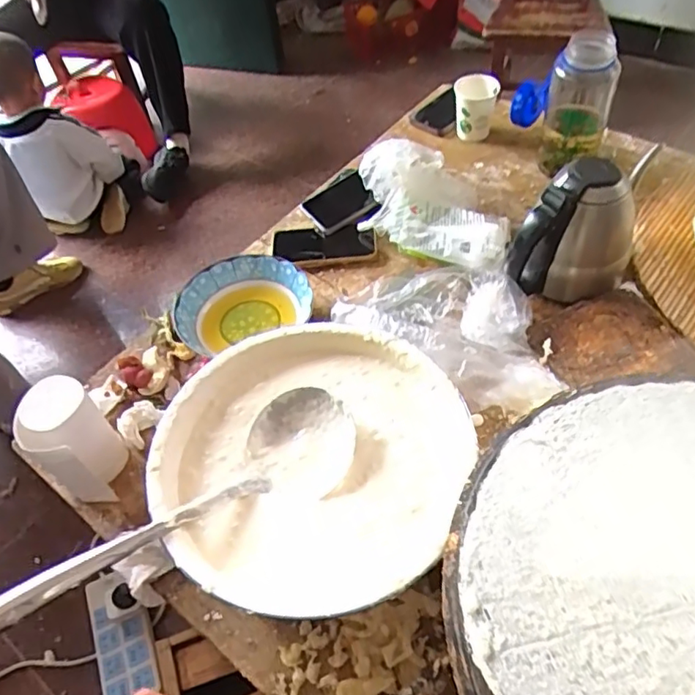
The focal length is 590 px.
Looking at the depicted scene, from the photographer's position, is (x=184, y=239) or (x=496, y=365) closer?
(x=496, y=365)

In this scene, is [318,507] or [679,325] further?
[679,325]

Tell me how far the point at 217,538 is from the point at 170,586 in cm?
9.4

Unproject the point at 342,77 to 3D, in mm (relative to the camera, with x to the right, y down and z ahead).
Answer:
(-20, -1025, 2211)

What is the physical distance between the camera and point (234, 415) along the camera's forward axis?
0.585m

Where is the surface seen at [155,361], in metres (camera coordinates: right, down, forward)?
(-0.234, 0.017, 0.715)

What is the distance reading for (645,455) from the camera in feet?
1.477

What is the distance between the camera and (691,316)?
0.700 metres

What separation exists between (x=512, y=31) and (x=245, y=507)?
1.668 m

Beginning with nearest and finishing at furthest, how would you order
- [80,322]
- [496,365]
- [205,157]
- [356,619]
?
[356,619]
[496,365]
[80,322]
[205,157]

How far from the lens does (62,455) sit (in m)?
0.536

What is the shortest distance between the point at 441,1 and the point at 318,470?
7.490 feet

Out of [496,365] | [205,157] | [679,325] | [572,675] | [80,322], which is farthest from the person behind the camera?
[205,157]

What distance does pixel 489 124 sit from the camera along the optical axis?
0.991m

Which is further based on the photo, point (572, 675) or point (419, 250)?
point (419, 250)

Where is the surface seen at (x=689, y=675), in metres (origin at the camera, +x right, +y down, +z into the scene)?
(0.206, 0.198, 0.356)

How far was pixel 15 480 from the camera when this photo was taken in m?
1.160

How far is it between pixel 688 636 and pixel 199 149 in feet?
5.733

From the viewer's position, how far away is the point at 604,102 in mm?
814

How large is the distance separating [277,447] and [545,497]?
0.258 metres

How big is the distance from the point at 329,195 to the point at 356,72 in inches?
61.86

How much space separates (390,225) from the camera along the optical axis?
80.9 centimetres

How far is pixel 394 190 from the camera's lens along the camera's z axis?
2.709ft
